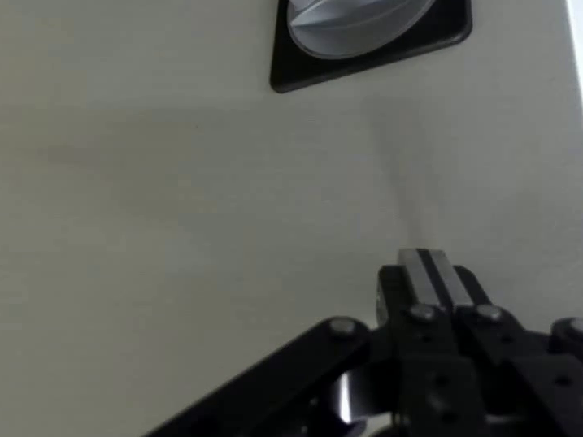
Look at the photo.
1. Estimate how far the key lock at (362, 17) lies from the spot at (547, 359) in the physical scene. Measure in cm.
17.7
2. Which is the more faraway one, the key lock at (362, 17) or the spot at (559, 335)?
key lock at (362, 17)
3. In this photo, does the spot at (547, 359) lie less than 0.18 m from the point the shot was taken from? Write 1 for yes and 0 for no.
1
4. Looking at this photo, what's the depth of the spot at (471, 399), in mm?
90
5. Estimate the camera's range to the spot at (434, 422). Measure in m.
0.084
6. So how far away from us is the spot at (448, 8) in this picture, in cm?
21.8
